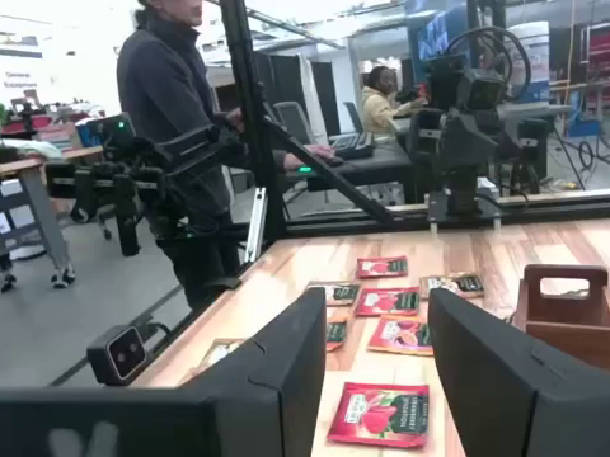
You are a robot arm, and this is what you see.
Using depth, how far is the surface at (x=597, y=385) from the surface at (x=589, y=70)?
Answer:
5.377 meters
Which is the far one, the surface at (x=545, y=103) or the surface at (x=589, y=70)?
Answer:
the surface at (x=589, y=70)
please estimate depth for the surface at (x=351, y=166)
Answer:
1.115 meters
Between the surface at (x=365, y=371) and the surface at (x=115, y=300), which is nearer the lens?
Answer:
the surface at (x=365, y=371)
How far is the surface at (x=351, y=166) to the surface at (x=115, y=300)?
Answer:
2.372 meters
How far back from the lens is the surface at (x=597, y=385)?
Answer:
0.056 meters
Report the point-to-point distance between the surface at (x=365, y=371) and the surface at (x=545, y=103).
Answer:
0.972 meters
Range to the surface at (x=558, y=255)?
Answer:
0.543 meters
